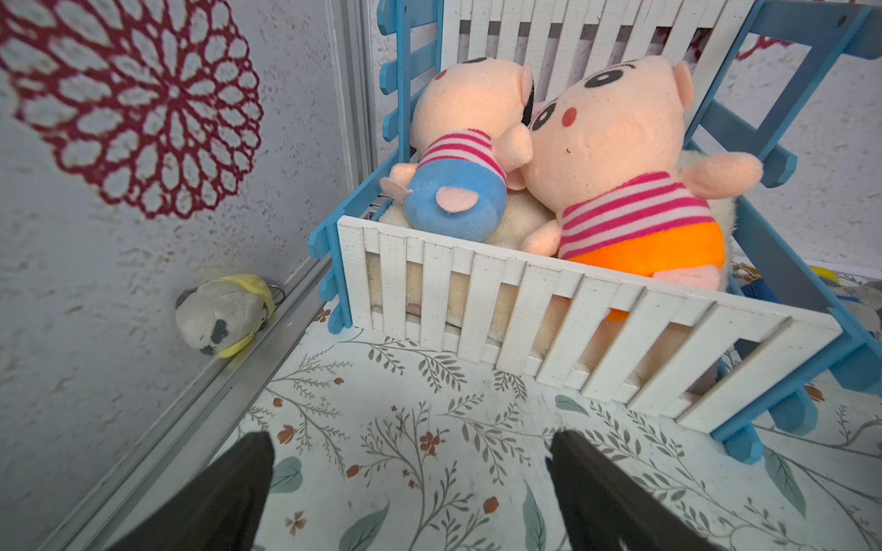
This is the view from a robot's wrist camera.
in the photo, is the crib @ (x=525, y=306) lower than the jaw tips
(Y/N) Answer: N
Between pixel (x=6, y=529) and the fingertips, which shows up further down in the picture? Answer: pixel (x=6, y=529)
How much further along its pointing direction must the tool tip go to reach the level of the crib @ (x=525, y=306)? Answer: 10.9cm
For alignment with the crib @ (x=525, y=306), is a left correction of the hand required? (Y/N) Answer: N
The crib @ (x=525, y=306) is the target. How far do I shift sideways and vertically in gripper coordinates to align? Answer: 6.9cm to the right, 2.1cm down
